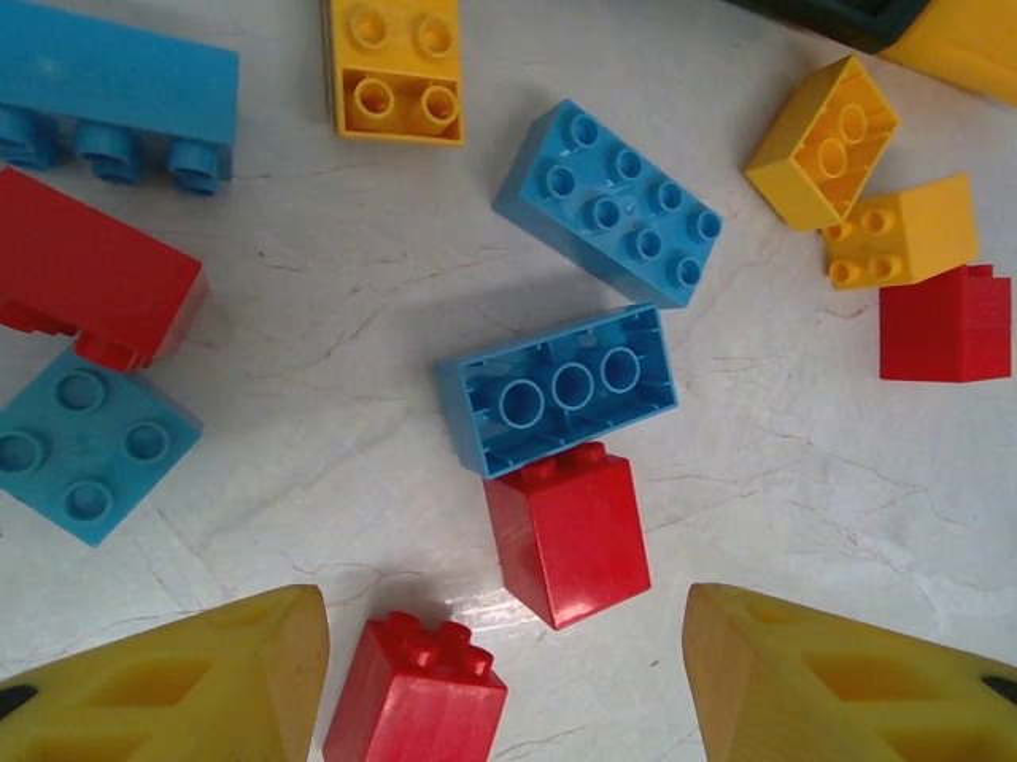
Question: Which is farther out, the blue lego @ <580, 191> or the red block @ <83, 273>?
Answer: blue lego

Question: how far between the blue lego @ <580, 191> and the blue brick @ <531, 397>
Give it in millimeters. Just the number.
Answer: 59

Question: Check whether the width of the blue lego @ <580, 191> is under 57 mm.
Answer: Yes

